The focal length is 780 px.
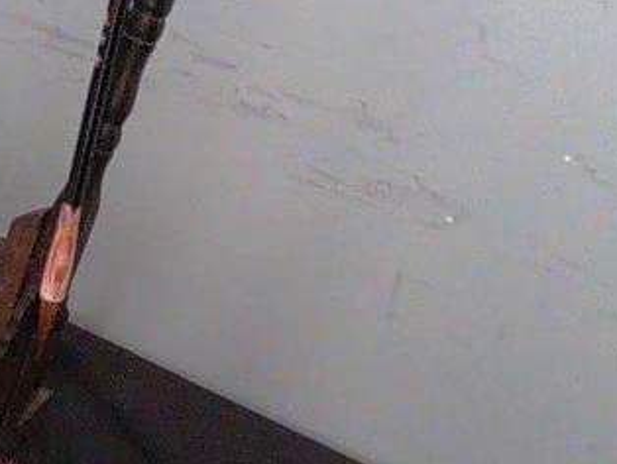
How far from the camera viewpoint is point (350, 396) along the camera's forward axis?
46.8cm

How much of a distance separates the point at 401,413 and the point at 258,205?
151mm

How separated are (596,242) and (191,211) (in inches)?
8.54

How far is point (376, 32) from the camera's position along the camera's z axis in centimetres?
41.4

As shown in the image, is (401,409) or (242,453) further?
(401,409)

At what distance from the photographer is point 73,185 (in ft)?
0.884

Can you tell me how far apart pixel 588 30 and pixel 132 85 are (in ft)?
0.780

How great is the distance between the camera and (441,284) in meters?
0.443

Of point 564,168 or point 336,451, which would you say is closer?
point 564,168

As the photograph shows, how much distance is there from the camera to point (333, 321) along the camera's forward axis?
1.498ft

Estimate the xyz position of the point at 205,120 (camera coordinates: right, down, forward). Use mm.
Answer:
(-58, -61, 436)

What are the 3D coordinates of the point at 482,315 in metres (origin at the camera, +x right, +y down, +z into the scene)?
(0.095, 0.047, 0.445)

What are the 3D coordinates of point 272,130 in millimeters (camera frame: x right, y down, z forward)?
(-21, -55, 433)

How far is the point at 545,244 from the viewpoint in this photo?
43.2 centimetres

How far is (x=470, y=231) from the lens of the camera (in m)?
0.435

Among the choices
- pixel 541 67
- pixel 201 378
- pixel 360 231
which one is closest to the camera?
pixel 541 67

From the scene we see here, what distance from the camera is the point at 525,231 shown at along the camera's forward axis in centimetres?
43.1

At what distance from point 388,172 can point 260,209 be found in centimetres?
7.3

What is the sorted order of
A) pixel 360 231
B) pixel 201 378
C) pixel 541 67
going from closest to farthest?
pixel 541 67, pixel 360 231, pixel 201 378

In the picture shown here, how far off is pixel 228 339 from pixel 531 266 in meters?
0.174

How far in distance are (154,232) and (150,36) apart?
20.5cm

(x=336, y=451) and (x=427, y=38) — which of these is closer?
(x=427, y=38)

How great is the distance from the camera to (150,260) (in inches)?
18.12
